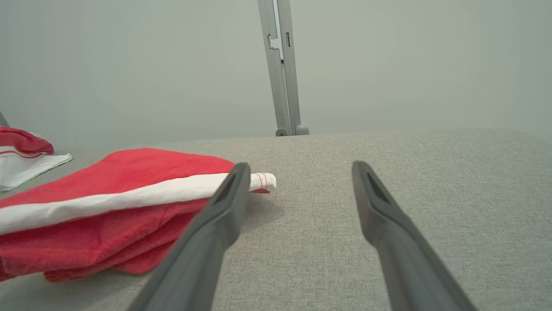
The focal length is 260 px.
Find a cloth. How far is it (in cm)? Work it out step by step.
Position in the image: (149, 185)
Edge pixels: (89, 167), (101, 270)
Apparent size = √((101 - 89)² + (270 - 167)²) = 104 px
True size ≈ 9.3 cm
Distance from the camera = focal length · true size / apparent size = 260 · 9.3 / 104 = 23.2 cm
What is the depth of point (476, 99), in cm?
69.3
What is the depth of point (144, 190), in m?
0.206
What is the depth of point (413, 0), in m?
0.597
